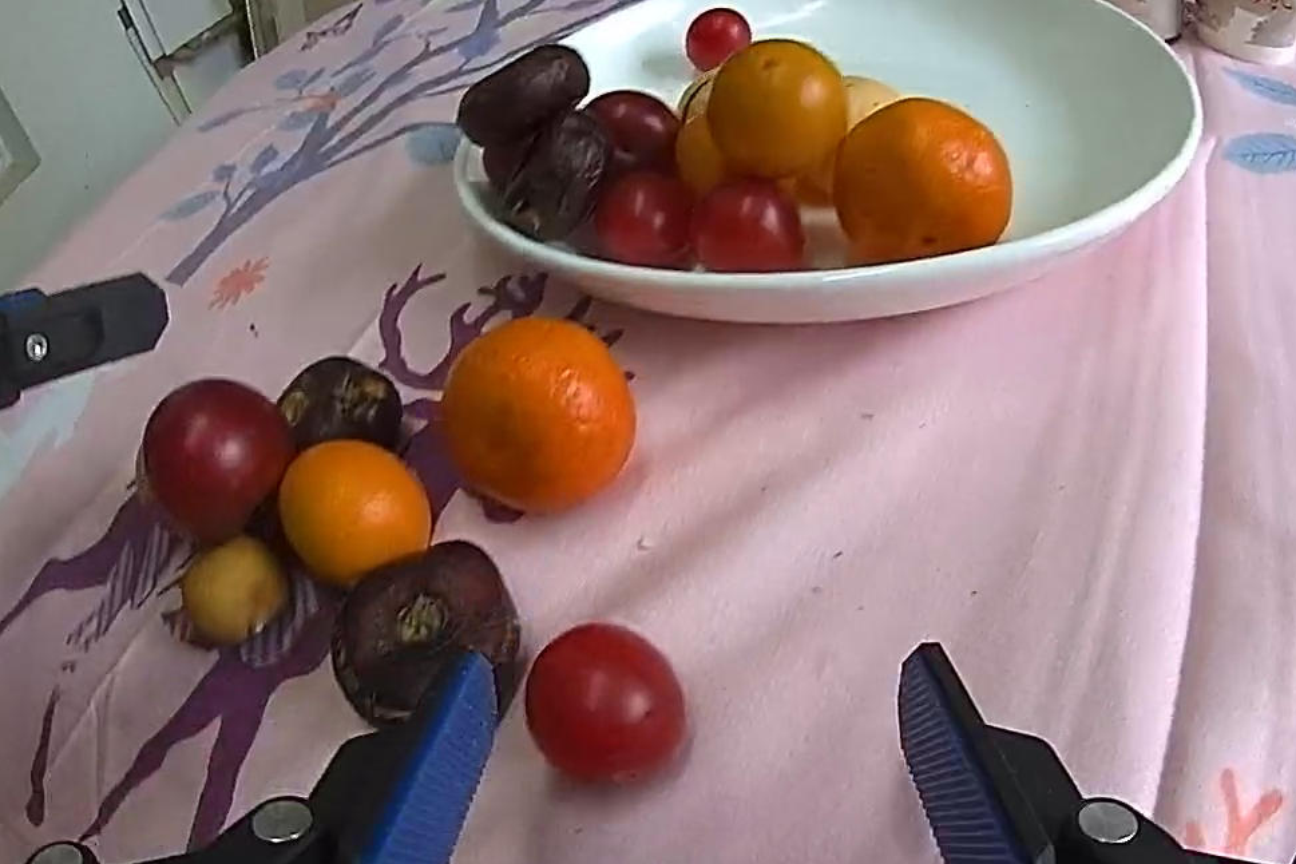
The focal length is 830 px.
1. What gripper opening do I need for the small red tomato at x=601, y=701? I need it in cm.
Probably around 2.8 cm.
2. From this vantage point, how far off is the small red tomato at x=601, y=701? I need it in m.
Its depth is about 0.137 m.
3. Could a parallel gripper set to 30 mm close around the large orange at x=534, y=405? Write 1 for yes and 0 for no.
0
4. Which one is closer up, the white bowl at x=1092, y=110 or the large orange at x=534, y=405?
It's the large orange.
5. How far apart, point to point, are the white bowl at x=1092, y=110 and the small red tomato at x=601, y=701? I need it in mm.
Approximately 255 mm.
